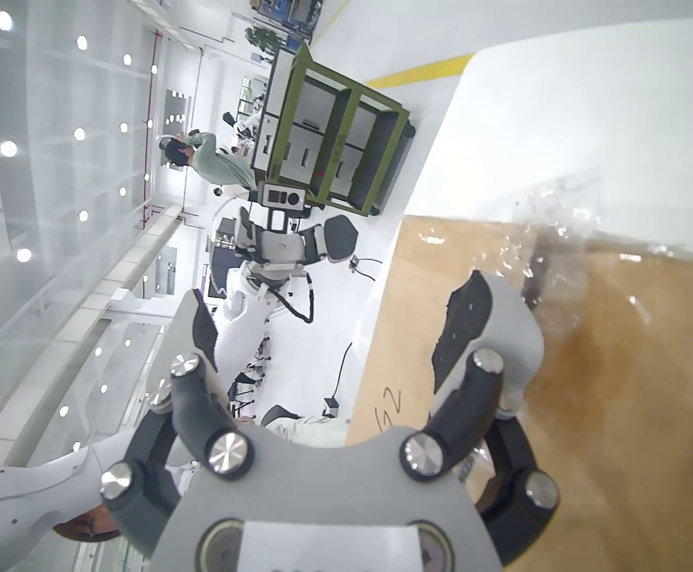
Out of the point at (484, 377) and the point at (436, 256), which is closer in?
The point at (484, 377).

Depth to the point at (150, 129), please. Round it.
548 cm.

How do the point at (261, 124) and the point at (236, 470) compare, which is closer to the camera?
The point at (236, 470).

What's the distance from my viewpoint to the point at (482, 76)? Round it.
34 cm.

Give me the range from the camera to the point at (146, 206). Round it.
570 cm.

